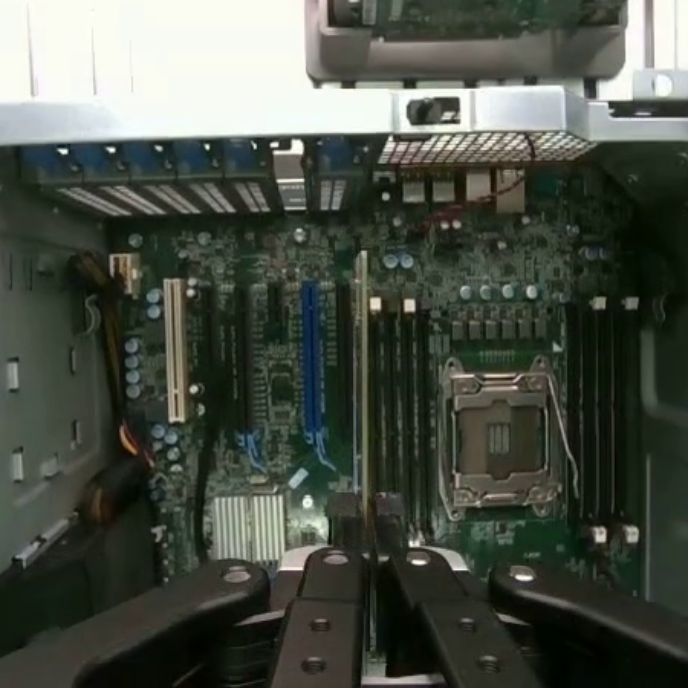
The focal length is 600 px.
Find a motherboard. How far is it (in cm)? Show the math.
Pixel: (436, 355)
Endpoints: (125, 383), (636, 378)
Size in pixels = sqrt((636 - 125)^2 + (383 - 378)^2) = 511 px
Actual size ≈ 31.7 cm
Distance = focal length * actual size / size in pixels = 600 * 31.7 / 511 = 37.2 cm
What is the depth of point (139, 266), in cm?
36.8
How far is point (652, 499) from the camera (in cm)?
37.3
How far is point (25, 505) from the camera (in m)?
0.256
